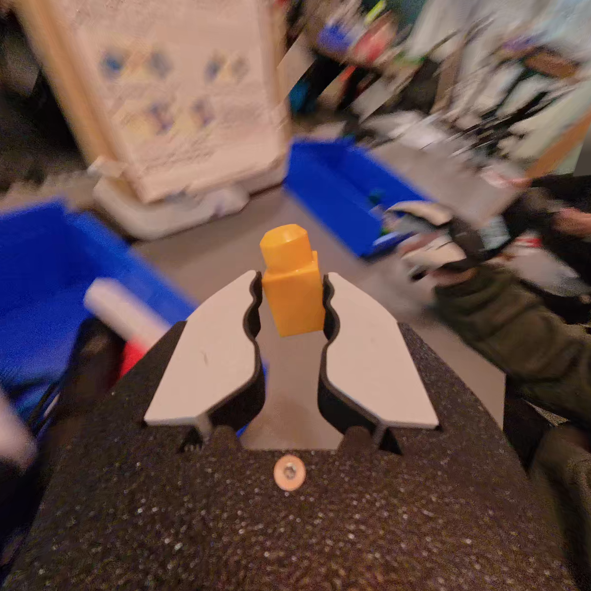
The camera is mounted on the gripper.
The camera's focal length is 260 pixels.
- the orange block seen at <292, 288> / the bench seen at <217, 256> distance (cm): 32.2
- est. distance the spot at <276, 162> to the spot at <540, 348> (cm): 53.7
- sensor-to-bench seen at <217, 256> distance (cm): 42.2
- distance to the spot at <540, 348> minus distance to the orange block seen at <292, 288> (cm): 28.8
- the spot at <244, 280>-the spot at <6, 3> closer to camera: spot at <244, 280>
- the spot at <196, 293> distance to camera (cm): 36.3
